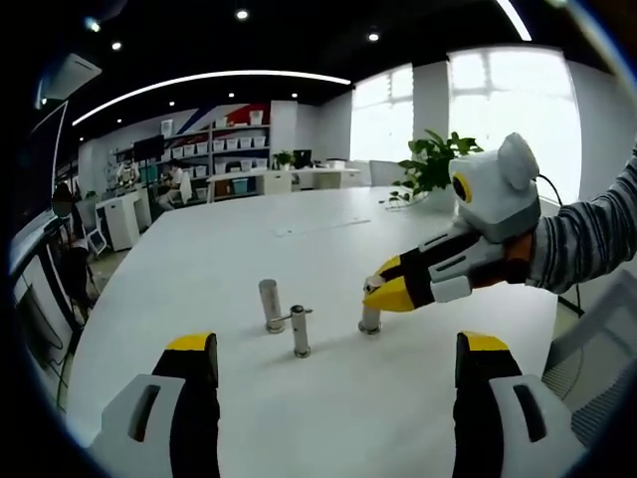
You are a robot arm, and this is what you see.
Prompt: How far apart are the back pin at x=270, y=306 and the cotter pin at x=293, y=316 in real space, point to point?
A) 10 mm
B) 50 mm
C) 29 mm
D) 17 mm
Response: B)

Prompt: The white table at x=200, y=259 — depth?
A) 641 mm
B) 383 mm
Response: B)

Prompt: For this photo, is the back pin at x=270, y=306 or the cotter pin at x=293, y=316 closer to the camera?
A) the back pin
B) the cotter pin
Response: B)

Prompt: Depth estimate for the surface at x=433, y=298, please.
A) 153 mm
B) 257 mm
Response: A)

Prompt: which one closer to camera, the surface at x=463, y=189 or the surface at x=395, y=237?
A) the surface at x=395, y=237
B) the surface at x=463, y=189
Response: B)

